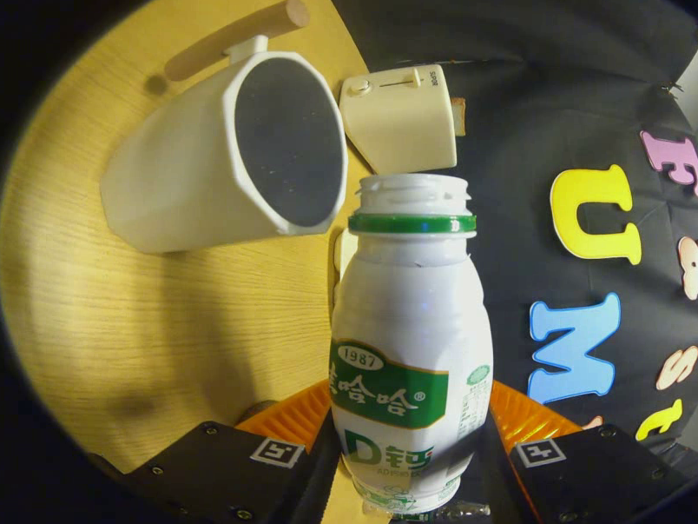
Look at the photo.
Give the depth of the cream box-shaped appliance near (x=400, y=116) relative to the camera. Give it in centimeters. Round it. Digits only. 34
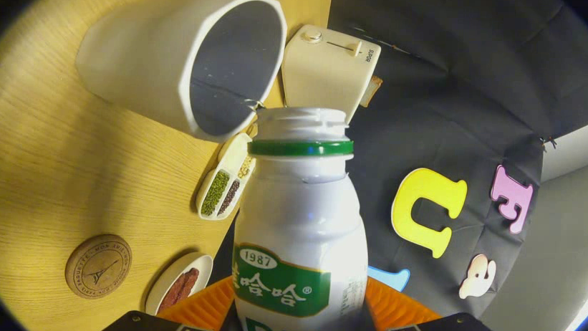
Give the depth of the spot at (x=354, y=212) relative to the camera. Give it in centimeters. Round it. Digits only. 8
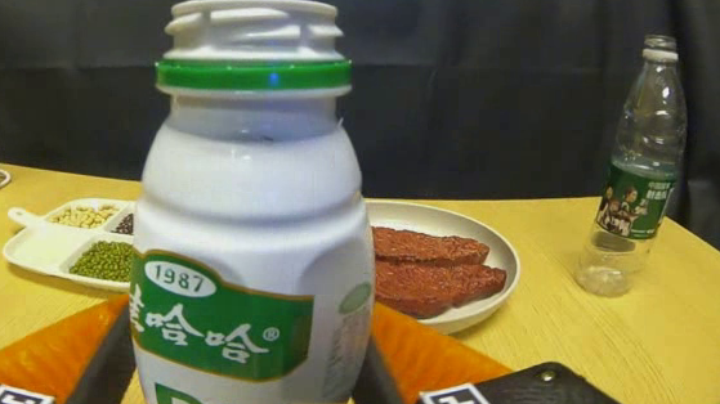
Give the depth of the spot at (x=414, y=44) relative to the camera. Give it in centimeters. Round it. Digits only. 63
